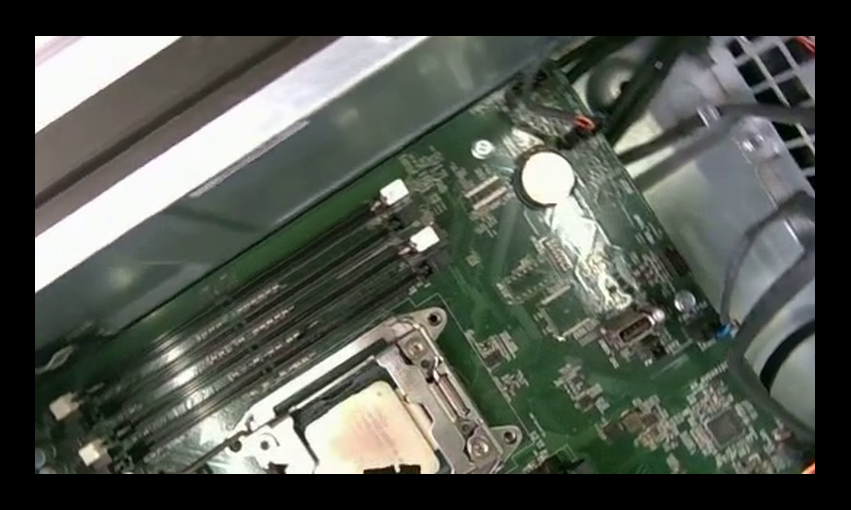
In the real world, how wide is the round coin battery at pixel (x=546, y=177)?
I'd say 23 mm.

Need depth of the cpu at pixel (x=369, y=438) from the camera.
Maybe 221 mm.

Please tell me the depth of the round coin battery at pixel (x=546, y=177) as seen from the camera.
I'd estimate 223 mm.

